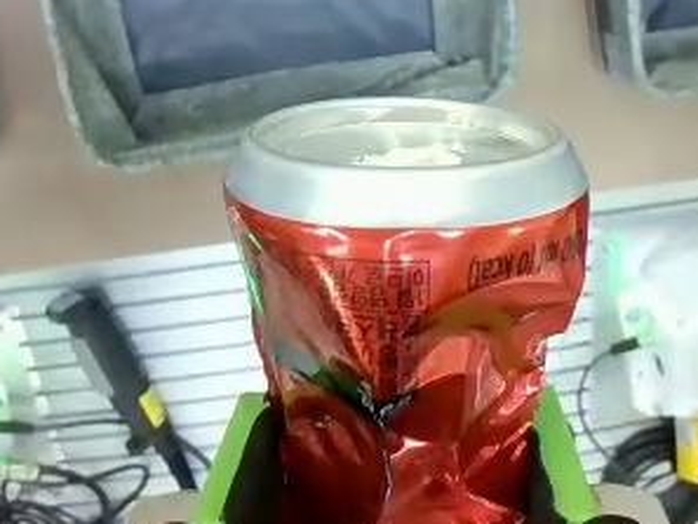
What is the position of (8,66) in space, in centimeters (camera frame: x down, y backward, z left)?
(-13.7, -56.5, 24.4)

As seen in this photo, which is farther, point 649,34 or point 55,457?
point 55,457

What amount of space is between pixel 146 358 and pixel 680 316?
20.73 inches

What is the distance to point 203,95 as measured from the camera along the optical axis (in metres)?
0.580

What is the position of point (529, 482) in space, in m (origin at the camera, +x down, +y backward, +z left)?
(0.035, -0.128, -0.028)

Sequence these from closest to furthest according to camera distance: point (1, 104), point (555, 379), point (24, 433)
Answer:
1. point (1, 104)
2. point (24, 433)
3. point (555, 379)

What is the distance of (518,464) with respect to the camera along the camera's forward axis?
12.6cm

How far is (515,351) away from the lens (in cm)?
11.3

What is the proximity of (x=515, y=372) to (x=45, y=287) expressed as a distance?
2.438 feet

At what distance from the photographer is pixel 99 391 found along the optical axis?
81.1 cm

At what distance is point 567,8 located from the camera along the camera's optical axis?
0.589 metres

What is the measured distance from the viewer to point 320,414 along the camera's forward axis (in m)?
0.120

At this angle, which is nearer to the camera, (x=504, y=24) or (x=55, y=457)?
(x=504, y=24)

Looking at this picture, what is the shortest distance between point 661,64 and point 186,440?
0.603 m

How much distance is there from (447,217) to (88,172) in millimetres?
545

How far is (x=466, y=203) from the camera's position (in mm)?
103

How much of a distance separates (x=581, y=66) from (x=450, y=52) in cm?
10.7

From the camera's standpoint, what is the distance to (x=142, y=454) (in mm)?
864

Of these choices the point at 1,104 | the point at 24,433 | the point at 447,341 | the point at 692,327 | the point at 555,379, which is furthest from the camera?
the point at 555,379

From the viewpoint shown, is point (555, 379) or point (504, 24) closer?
point (504, 24)

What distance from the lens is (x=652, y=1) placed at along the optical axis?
585 millimetres

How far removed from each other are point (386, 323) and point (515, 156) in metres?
0.030

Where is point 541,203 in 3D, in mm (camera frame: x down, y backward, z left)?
(-7, -107, -25)
